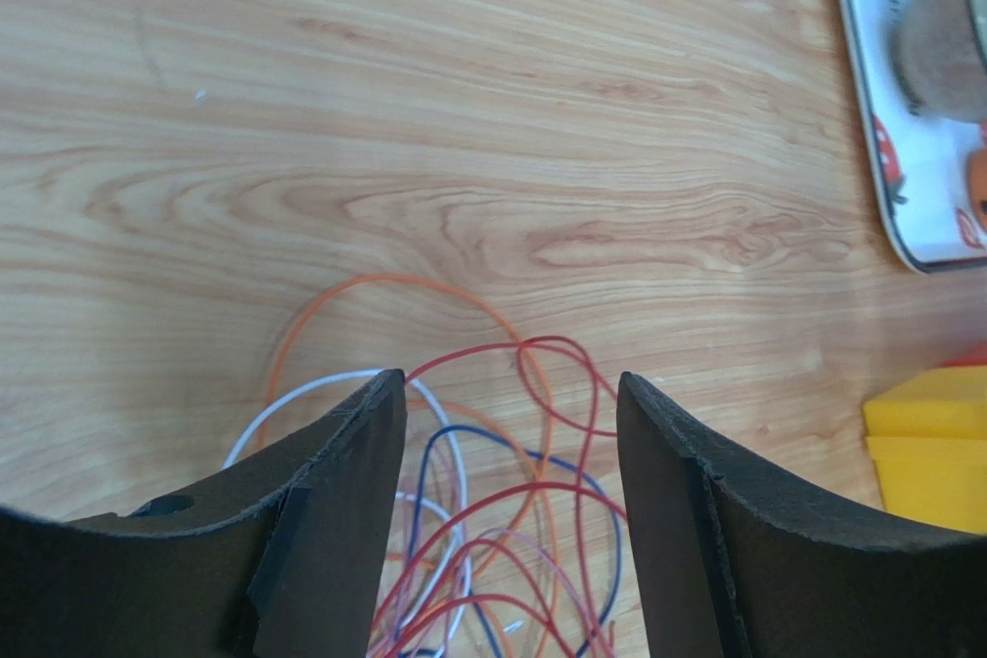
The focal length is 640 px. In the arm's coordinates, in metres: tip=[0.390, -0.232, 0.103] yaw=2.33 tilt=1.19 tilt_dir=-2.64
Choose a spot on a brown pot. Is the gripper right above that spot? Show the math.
Brown pot: at (966, 35)
Spot straight below the gripper: (371, 414)
Error right in the picture ≈ 0.363 m
Error up in the picture ≈ 0.262 m
Picture right, in the arm's axes = (cos(yaw), sin(yaw)) = (cos(2.33), sin(2.33)) = (-0.688, 0.725)
Picture up, in the arm's axes = (-sin(yaw), cos(yaw)) = (-0.725, -0.688)
Move = error right × picture right + error up × picture up = 0.363 × (-0.688, 0.725) + 0.262 × (-0.725, -0.688) = (-0.440, 0.083) m
Goal = tip + move = (0.390, -0.232) + (-0.440, 0.083) = (-0.050, -0.149) m
Length of the move = √((-0.440)² + 0.083²) = 0.448 m
Lined up (within 0.02 m)? 0.448 ≥ 0.02, so no
